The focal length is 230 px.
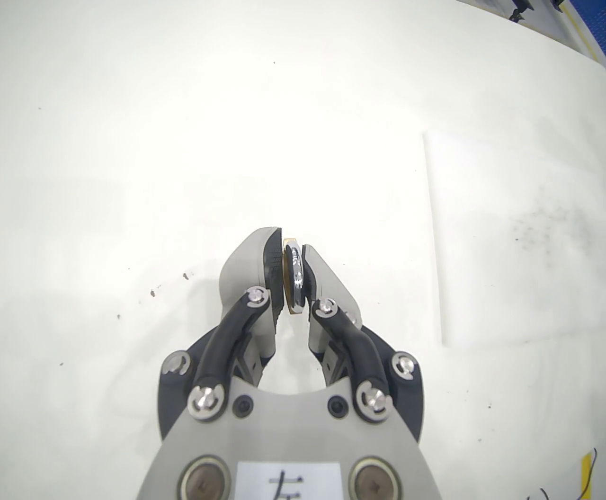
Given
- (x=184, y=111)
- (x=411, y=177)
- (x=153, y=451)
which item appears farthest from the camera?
(x=411, y=177)

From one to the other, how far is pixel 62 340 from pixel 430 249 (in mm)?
294

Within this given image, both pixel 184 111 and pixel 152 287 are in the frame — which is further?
pixel 184 111

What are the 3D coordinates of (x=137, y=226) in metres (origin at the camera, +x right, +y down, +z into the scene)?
(-0.116, -0.018, 0.164)

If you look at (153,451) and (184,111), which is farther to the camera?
(184,111)

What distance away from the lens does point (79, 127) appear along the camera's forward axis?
0.544ft

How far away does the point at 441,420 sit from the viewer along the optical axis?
0.586 ft

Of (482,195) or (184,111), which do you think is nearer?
(184,111)

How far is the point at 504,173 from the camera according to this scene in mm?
229

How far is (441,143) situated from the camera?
221 mm

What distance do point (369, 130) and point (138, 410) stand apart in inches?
11.49

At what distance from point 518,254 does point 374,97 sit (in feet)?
0.70

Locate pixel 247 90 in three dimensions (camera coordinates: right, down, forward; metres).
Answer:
(-0.041, -0.142, 0.196)

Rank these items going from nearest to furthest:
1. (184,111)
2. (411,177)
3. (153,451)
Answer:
(153,451) < (184,111) < (411,177)

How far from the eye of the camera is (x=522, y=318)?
0.671 ft

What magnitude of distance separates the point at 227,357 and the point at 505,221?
0.28 metres

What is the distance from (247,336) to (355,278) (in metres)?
0.12

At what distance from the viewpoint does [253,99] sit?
195mm

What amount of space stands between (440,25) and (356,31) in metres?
0.12

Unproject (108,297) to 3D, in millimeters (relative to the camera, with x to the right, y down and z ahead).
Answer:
(-131, 33, 154)

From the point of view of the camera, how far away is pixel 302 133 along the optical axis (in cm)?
19.8

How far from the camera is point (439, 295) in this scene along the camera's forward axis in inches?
7.65

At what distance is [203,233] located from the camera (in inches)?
6.74
